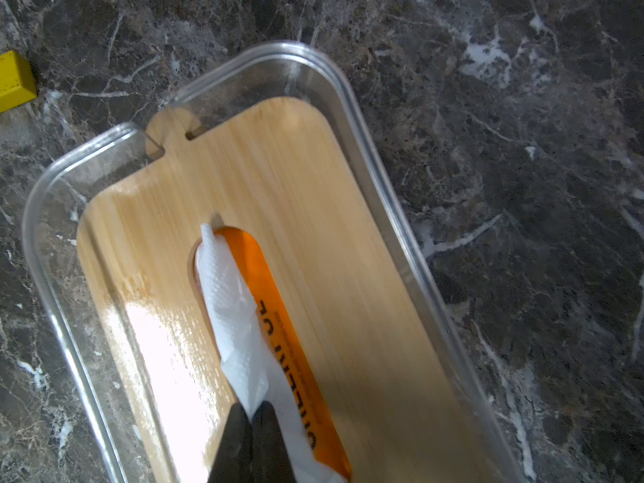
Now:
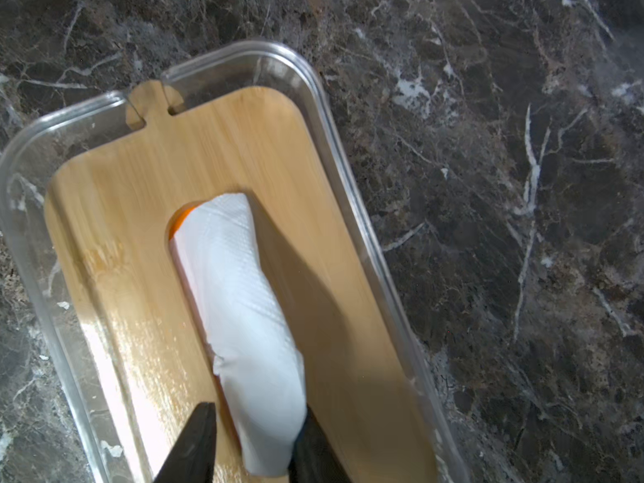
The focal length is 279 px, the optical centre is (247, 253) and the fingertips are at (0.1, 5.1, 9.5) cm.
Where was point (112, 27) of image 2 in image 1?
[150, 31]
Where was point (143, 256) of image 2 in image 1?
[167, 287]
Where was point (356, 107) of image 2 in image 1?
[414, 83]
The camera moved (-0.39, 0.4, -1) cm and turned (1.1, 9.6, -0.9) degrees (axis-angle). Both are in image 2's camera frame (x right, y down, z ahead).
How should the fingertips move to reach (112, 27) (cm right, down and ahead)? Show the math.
In image 1: (150, 31)
Lens distortion: small
Without the rotation = (150, 31) rotated by (-1.1, -9.6, 0.9) degrees = (100, 21)
Shift in x = 100 - 112 = -12 px
Pixels from centre = 100 - 247 = -147 px
Depth = (focal length · move right - pixels from centre · move ahead) / shift = (279 · (-0.39) - (-147) · (-1)) / (-12) = (-108.81 - 147) / (-12) = -255.81 / (-12) = 21.3 cm
Right of the camera ≈ -10.4 cm
Down from the camera ≈ -16.1 cm
Offset = (right, down, depth) - fingertips = (-10.4, -16.1, 21.3) - (0.1, 5.1, 9.5) = (-10.5, -21.2, 11.8) cm
If I closed now, would that point be between the fingertips? no
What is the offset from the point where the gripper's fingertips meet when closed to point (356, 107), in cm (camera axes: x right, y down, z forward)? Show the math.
In image 1: (414, 83)
Lens distortion: small
Without the rotation = (414, 83) rotated by (-1.1, -9.6, 0.9) degrees = (357, 105)
Shift in y = 105 - 107 = -2 px, too small to triangulate
Depth ≈ 21.1 cm
Right of the camera ≈ 8.3 cm
Down from the camera ≈ -10.3 cm
Offset = (right, down, depth) - fingertips = (8.3, -10.3, 21.1) - (0.1, 5.1, 9.5) = (8.2, -15.4, 11.6) cm
If I closed now, would that point be between the fingertips? no
